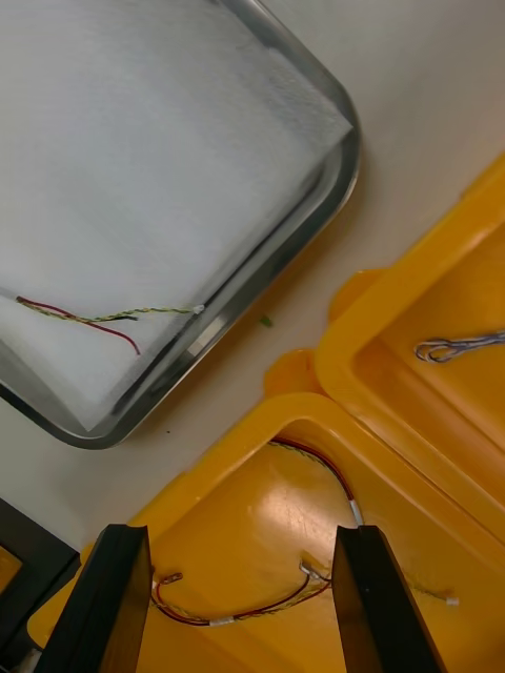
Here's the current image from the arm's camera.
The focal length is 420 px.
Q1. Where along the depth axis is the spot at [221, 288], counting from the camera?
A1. approx. 9.1 inches

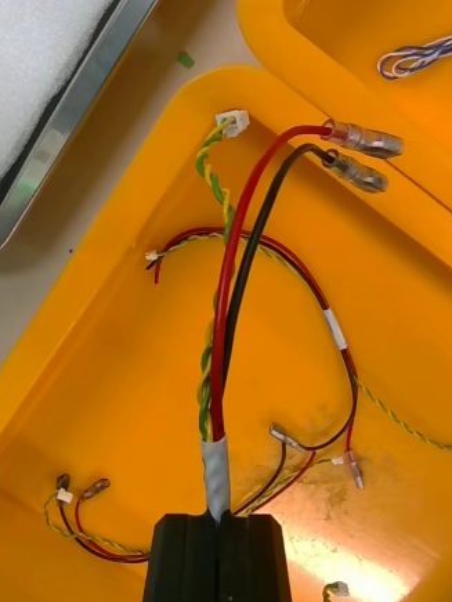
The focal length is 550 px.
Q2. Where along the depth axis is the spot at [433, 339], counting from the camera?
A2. approx. 10.9 inches

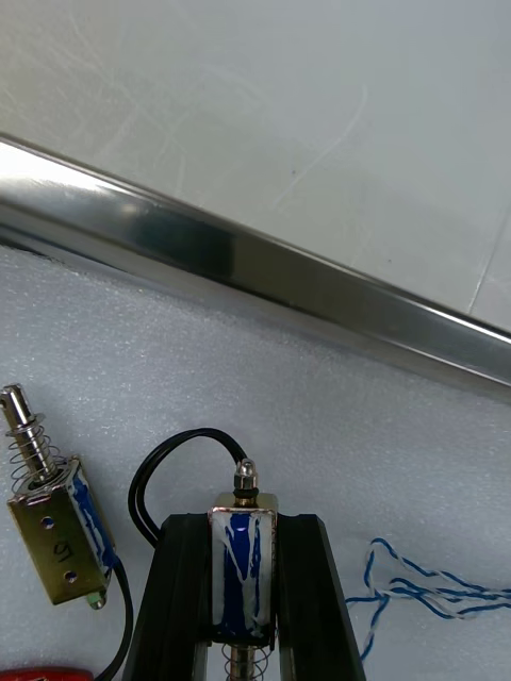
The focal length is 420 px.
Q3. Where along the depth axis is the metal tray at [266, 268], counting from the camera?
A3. approx. 3.4 inches

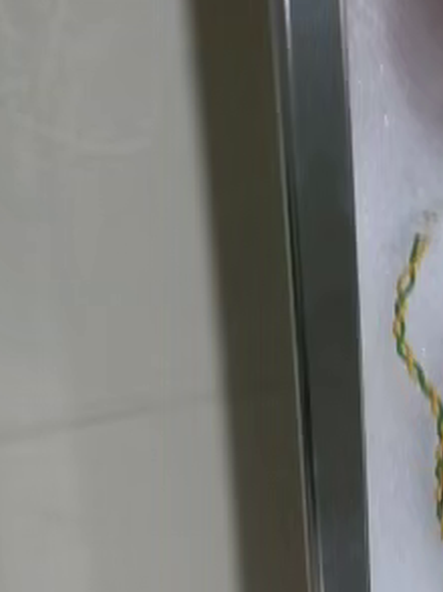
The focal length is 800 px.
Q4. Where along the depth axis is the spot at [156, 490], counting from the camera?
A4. approx. 6.9 inches

